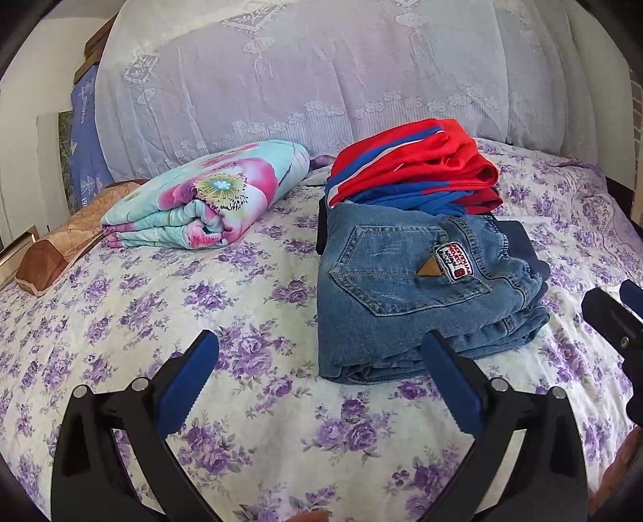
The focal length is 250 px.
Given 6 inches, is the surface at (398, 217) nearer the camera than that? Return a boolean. False
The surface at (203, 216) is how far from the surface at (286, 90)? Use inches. I get 18.6 inches.
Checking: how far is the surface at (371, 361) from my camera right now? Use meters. Around 0.151 meters.
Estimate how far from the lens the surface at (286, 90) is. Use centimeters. Roughly 56.4 centimeters.
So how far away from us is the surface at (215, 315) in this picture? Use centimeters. Close to 24.0 centimeters.
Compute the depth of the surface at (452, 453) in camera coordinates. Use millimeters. I'd estimate 107 millimeters.
